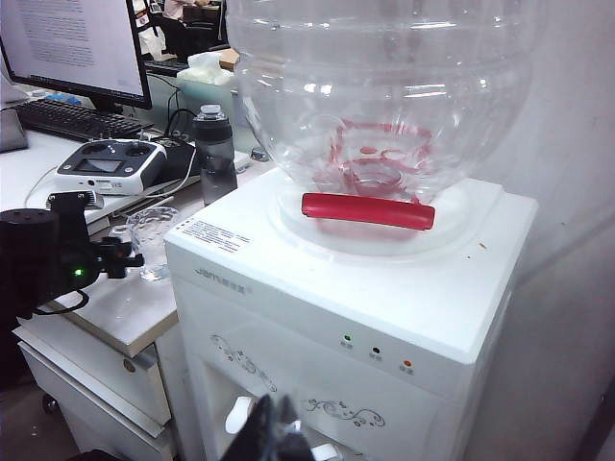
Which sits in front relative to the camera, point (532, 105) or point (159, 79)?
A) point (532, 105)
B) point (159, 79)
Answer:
A) point (532, 105)
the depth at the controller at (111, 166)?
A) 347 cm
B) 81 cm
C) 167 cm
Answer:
B) 81 cm
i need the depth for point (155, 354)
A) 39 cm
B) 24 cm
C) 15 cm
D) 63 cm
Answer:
D) 63 cm
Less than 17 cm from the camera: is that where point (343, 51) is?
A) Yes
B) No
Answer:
B) No
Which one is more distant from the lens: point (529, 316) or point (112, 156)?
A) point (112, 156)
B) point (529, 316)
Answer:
A) point (112, 156)
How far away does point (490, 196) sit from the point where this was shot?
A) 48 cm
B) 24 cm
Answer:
A) 48 cm
